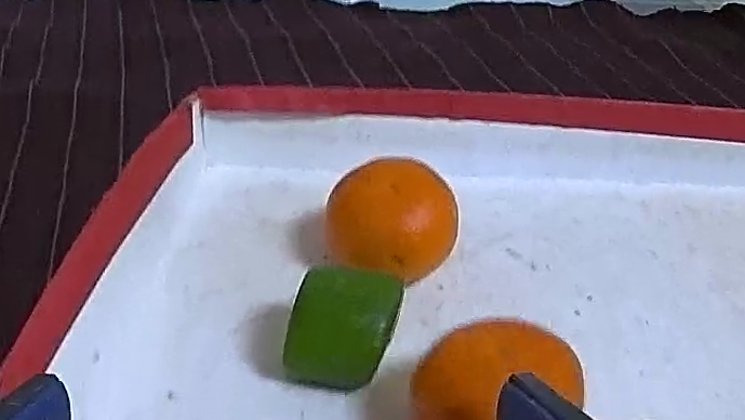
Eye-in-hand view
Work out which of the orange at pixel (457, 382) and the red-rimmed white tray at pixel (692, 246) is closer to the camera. orange
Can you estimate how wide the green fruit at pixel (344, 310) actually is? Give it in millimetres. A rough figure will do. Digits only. 27
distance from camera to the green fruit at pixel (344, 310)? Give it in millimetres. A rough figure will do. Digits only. 214
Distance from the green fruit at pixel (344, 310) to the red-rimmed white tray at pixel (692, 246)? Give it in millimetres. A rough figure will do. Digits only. 150
